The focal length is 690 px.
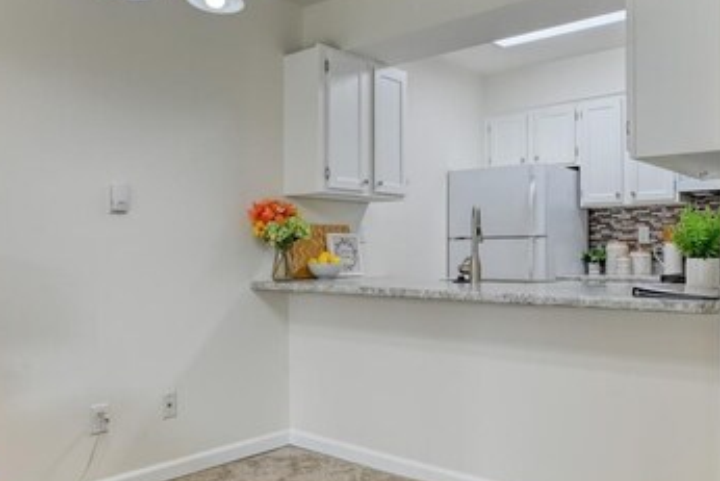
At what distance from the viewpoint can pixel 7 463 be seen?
9.19ft

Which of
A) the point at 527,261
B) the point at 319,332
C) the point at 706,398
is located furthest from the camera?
the point at 527,261

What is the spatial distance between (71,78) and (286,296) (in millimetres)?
1543

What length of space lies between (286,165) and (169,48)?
0.86 metres

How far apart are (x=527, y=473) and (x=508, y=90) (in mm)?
3862

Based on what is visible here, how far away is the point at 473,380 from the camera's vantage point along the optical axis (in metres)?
3.03

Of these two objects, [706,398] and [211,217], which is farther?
[211,217]

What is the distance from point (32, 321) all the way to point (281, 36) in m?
1.96

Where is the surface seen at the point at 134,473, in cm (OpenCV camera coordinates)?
(-101, 105, 318)

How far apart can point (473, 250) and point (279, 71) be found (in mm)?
1454

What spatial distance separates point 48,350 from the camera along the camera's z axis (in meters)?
2.93

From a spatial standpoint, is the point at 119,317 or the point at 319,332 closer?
the point at 119,317

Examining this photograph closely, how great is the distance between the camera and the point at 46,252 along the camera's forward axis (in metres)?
2.93

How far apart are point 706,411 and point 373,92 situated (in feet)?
8.05

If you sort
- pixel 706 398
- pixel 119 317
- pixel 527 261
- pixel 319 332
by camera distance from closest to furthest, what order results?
pixel 706 398 → pixel 119 317 → pixel 319 332 → pixel 527 261

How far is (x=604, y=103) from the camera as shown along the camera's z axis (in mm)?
5271

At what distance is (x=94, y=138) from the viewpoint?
308 centimetres

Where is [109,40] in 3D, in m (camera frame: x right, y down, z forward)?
(-1.09, -0.87, 3.13)

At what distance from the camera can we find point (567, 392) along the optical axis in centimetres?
269

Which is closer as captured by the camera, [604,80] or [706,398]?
[706,398]

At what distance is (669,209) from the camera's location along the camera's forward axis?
511 centimetres

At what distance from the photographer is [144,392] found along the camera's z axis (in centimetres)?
324

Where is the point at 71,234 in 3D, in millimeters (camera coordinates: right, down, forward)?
(-1204, -26, 3005)
